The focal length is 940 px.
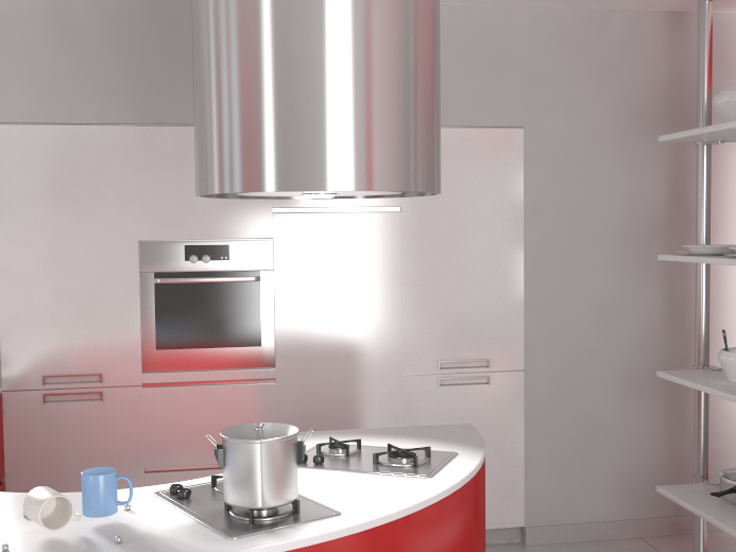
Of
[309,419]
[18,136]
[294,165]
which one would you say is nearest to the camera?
[294,165]

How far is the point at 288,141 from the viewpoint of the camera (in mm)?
2181

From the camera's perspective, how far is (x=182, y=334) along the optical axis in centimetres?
427

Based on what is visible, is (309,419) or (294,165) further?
(309,419)

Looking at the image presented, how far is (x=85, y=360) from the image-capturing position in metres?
4.21

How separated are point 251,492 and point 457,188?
101 inches

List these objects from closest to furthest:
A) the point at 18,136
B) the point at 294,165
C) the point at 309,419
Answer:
the point at 294,165
the point at 18,136
the point at 309,419

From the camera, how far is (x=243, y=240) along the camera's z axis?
169 inches

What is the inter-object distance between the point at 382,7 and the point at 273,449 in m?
1.06

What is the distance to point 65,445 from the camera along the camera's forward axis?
421 cm

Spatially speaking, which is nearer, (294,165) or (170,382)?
(294,165)

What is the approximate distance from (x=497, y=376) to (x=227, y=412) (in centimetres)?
129

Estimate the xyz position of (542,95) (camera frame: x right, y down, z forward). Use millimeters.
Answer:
(833, -865, 4498)

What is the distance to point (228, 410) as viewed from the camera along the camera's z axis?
4.32 m

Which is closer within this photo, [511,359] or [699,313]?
[699,313]

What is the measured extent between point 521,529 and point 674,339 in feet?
3.98

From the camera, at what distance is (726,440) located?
4.75 metres

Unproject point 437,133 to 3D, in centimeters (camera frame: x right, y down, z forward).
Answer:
(18, -36, 240)

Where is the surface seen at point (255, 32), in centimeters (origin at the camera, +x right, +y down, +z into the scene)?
(-26, -56, 219)

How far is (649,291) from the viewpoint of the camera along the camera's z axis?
4639 mm

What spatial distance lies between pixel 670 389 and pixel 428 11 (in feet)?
9.79

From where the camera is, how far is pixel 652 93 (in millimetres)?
4591

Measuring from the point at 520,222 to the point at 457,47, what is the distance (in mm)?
879
